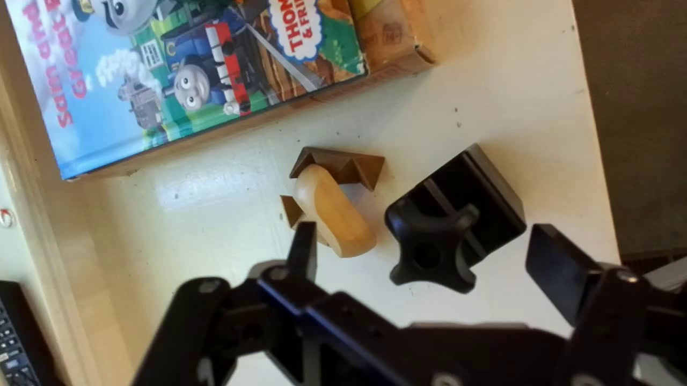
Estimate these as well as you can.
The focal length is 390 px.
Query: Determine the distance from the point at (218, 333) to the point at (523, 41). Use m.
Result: 0.223 m
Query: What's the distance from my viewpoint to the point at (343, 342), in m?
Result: 0.083 m
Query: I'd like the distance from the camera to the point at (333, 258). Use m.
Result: 0.301 m
